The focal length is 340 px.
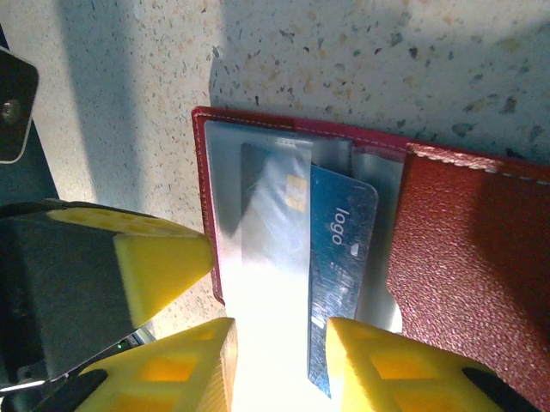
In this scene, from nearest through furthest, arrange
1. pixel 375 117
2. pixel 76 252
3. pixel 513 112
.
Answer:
pixel 513 112 < pixel 375 117 < pixel 76 252

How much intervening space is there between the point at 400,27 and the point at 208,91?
89 millimetres

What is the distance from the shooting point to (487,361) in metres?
0.083

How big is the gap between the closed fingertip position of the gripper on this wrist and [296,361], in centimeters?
5.7

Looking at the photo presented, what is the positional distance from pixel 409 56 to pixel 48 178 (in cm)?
67.4

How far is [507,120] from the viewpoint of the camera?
0.068 metres

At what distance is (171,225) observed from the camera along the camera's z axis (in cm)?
15.0

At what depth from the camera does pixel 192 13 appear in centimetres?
13.6

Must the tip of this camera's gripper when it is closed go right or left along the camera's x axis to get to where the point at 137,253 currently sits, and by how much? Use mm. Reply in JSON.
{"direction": "left", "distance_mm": 50}

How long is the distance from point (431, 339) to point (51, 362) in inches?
4.91

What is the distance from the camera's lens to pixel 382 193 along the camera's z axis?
89mm

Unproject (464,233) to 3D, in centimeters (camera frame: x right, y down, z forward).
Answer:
(4.3, 0.5, 7.6)

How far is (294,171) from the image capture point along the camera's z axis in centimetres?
10.1

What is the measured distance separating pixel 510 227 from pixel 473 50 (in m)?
0.038

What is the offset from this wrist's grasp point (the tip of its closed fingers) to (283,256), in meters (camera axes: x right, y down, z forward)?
(0.001, -0.018, 0.026)

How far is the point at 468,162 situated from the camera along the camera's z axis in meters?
0.072

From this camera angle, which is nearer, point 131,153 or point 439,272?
point 439,272

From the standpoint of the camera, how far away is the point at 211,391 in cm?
6.3

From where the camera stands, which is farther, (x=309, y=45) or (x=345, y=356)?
(x=309, y=45)

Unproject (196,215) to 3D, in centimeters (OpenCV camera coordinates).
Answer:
(-4.5, 0.3, 19.0)

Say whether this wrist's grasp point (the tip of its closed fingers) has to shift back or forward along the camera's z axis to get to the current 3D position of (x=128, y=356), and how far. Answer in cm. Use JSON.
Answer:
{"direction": "back", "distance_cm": 2.4}

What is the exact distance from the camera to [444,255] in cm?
8.1

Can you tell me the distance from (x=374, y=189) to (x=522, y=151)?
0.032 meters

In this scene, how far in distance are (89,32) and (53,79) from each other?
0.503 ft

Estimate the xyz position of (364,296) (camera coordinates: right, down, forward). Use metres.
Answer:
(0.027, 0.027, 0.103)

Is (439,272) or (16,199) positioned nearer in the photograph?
(439,272)

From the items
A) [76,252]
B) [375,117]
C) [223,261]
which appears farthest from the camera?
[223,261]
